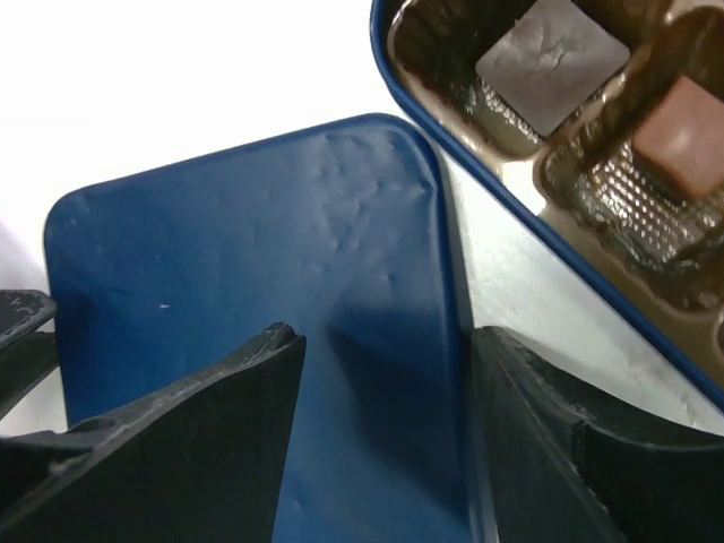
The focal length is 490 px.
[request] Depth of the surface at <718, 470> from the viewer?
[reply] 4.0 cm
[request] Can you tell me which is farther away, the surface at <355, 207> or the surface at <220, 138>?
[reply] The surface at <220, 138>
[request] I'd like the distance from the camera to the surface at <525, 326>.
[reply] 14.2 cm
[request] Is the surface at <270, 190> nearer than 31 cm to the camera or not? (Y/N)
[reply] Y
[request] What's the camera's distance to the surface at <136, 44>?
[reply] 20.5 cm
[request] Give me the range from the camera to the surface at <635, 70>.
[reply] 9.5 cm
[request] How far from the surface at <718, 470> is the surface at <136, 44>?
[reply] 23.3 cm
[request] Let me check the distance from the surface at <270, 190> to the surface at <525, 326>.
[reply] 9.7 cm
